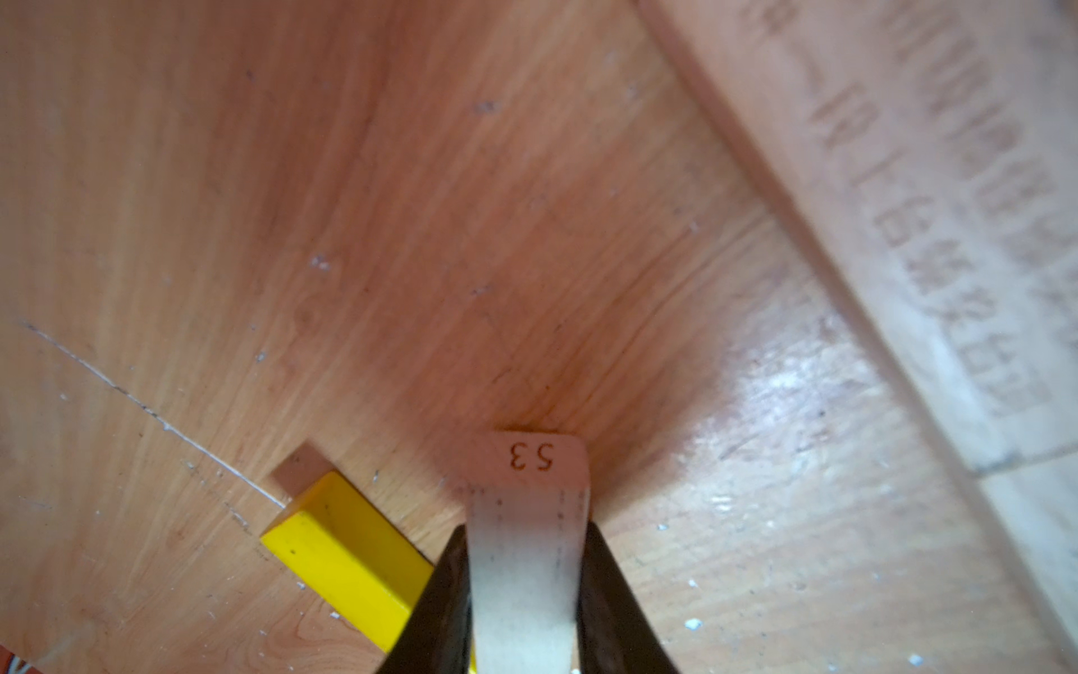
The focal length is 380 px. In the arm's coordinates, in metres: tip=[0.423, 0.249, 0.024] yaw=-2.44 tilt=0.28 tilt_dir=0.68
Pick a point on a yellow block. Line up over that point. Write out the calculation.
Yellow block: pixel (331, 537)
Spot straight below the gripper: (531, 544)
Offset right in the image ≈ -0.055 m
Offset up in the image ≈ -0.006 m
Image right, in the arm's axes = (cos(yaw), sin(yaw)) = (cos(-2.44), sin(-2.44)) = (-0.764, -0.645)
Image up, in the arm's axes = (-sin(yaw), cos(yaw)) = (0.645, -0.764)
Move = offset right × image right + offset up × image up = -0.055 × (-0.764, -0.645) + (-0.006) × (0.645, -0.764) = (0.038, 0.040) m
Target = tip + move = (0.423, 0.249) + (0.038, 0.040) = (0.461, 0.289) m
Distance to move = √(0.038² + 0.040²) = 0.055 m
Lined up before moving (within 0.02 m)? 0.055 ≥ 0.02, so no
